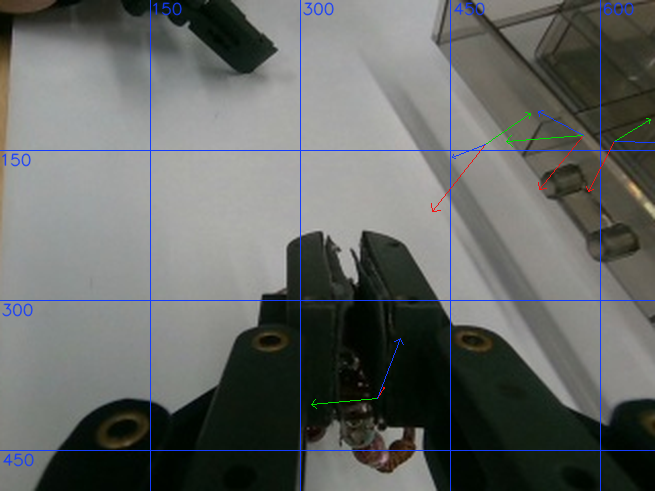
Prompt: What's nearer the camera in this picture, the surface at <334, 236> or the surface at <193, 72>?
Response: surface at <334, 236>

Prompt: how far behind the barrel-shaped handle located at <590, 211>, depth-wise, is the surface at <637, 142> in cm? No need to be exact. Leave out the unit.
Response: 7

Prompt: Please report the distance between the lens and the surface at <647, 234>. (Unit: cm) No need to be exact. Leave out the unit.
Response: 13

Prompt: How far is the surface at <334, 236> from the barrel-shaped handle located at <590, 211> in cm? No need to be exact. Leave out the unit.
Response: 9

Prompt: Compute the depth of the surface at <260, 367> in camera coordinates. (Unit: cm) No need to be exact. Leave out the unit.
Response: 6

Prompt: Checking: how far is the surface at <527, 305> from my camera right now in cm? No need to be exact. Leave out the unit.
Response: 18

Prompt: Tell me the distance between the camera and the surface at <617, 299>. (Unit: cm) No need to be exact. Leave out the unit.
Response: 18

